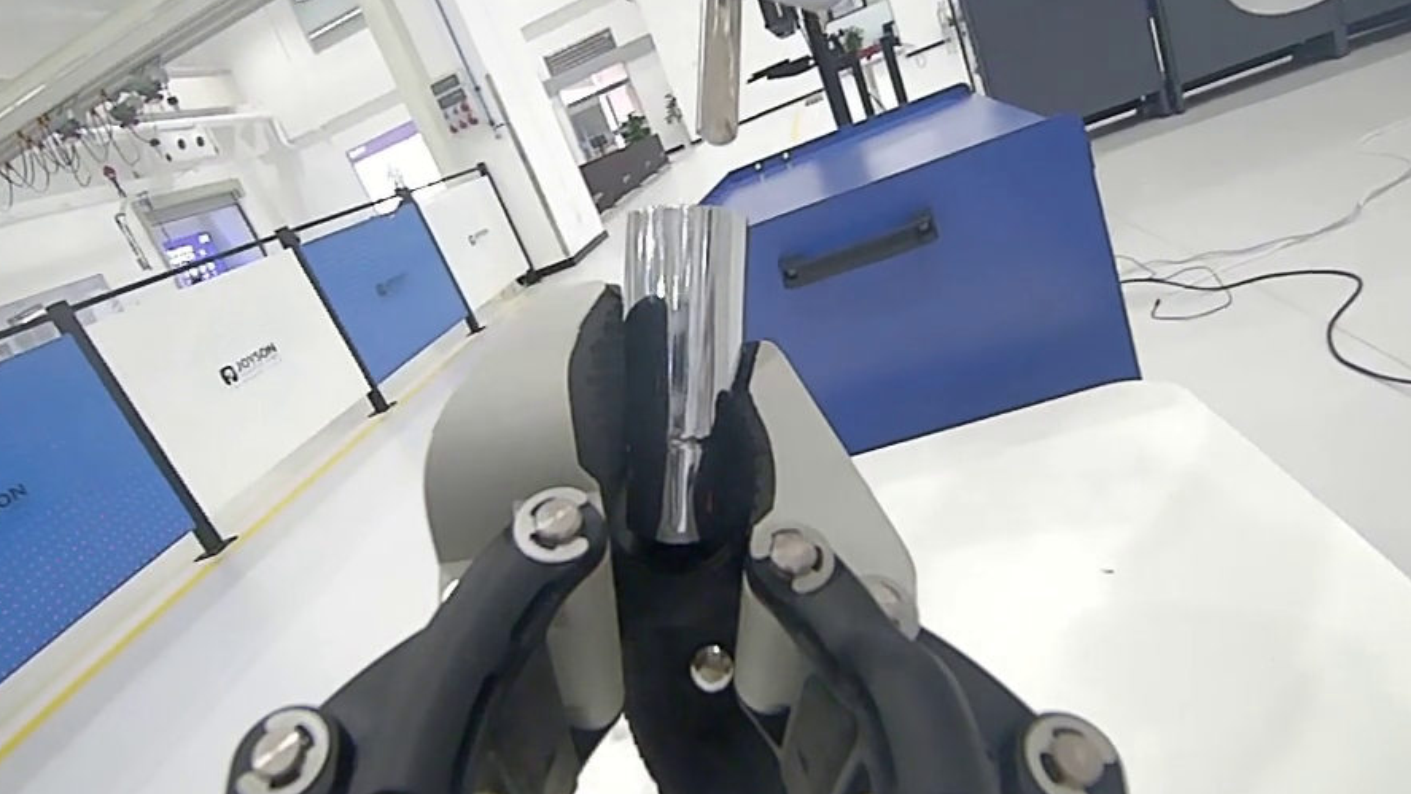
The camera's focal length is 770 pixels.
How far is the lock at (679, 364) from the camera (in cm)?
11.4
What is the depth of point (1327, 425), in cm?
136.1
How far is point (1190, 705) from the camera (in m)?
0.341
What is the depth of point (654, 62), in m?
7.638
